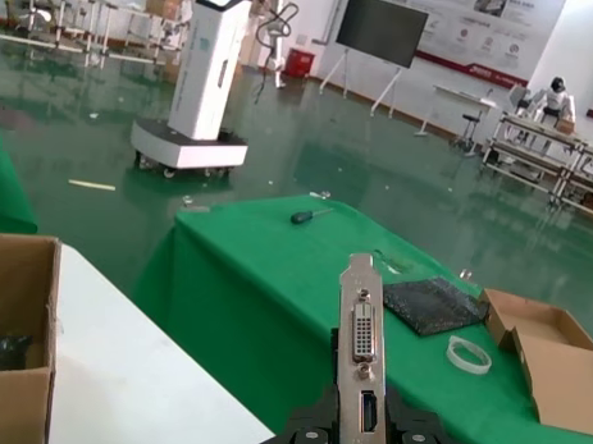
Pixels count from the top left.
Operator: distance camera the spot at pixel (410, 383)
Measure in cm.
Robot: 88cm
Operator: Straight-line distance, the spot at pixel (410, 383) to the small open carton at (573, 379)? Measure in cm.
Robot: 37cm
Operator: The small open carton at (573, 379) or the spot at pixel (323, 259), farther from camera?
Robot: The spot at pixel (323, 259)
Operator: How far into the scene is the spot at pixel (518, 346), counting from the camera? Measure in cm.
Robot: 101cm
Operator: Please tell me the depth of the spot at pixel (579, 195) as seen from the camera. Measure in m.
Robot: 6.25m
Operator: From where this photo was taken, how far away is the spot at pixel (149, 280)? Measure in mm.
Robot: 1304mm
